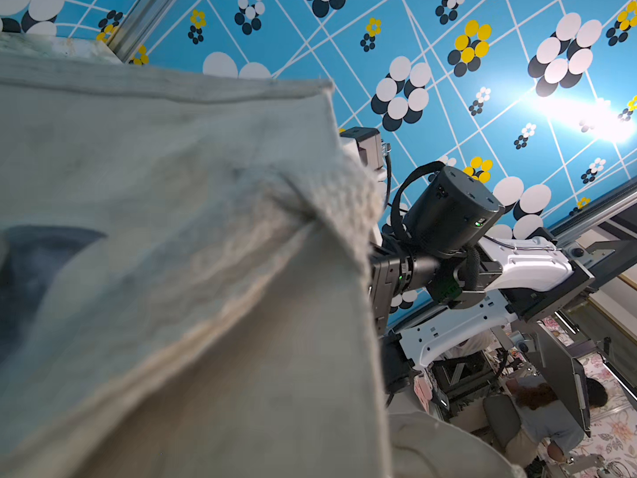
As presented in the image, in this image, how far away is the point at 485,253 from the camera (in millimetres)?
346

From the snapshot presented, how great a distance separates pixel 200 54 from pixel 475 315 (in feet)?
2.383

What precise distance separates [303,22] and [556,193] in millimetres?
725

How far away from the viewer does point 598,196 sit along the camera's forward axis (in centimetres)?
77.8

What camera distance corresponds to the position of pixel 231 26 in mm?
602

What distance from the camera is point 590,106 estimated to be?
67.2 centimetres

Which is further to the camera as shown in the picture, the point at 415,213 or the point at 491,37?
the point at 491,37

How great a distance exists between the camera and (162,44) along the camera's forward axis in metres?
0.613

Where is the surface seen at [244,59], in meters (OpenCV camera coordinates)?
(-0.165, -0.374, 0.632)

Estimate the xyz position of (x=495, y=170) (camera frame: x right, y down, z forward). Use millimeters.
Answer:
(430, -158, 742)

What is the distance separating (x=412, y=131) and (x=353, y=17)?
0.261 meters

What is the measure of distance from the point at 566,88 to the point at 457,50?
25.7 centimetres

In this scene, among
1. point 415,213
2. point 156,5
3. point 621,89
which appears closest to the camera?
point 415,213

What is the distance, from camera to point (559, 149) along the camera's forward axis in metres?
0.719

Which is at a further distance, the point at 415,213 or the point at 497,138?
the point at 497,138

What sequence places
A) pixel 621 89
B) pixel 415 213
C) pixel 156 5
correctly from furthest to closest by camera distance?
pixel 621 89 → pixel 156 5 → pixel 415 213

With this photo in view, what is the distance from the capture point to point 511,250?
38.9cm

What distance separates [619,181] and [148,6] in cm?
115.2

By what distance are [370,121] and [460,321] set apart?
436 millimetres

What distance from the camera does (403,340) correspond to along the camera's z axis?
56.0 cm

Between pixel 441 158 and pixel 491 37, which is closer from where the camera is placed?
pixel 491 37

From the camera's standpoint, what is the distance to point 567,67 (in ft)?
2.079

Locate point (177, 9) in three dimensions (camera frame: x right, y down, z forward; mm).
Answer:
(-296, -448, 584)
